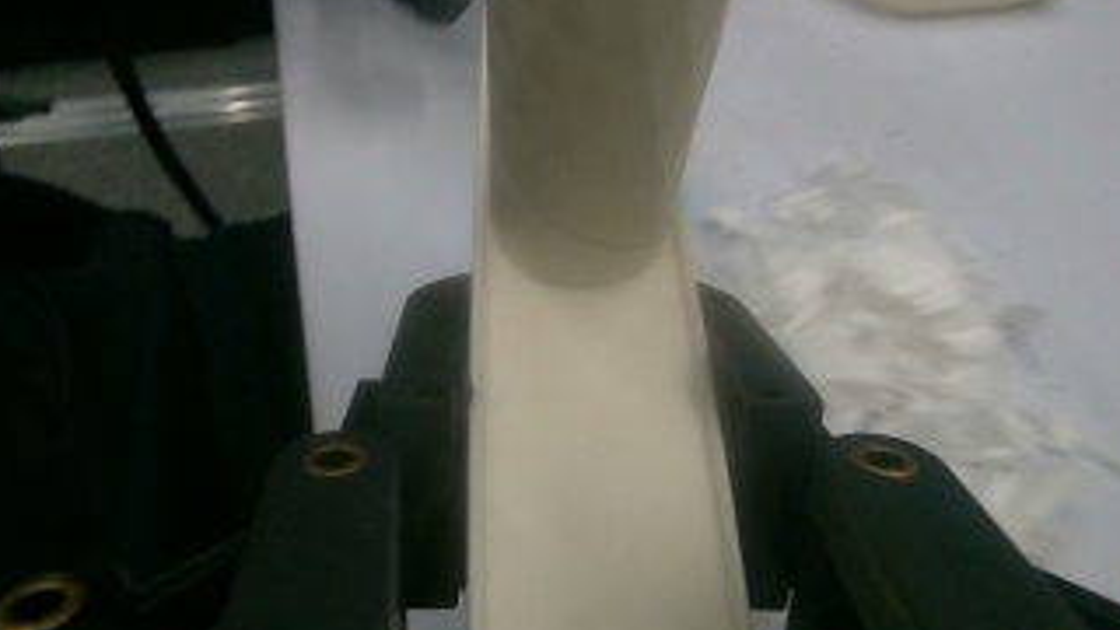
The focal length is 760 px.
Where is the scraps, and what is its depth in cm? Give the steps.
Position in the image: (901, 334)
Endpoints: (762, 208), (1071, 503)
Span in pixels = √((1071 − 762)² + (503 − 208)²) = 427 px
True span ≈ 12.1 cm
Distance from the camera = focal length × true span ÷ span in pixels = 760 × 12.1 ÷ 427 = 21.5 cm
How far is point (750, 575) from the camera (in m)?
0.081
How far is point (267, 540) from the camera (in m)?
0.061
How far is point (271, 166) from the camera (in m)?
1.233
